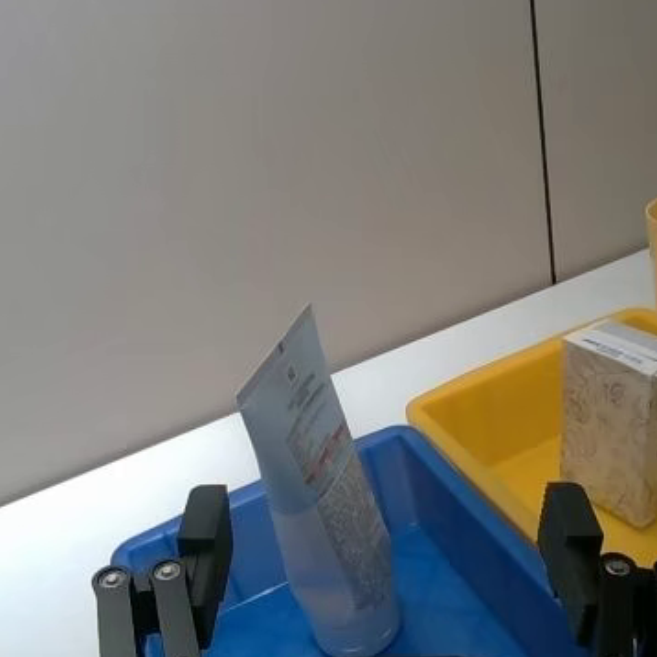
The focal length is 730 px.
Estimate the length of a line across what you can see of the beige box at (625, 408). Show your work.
Physical size ≈ 9.9 cm
Edge pixels: (616, 512), (633, 330)
Size in the image = √((633 - 616)² + (512 - 330)²) = 183 px
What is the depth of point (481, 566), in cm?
34.2
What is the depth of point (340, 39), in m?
0.475
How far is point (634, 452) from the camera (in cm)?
36.0
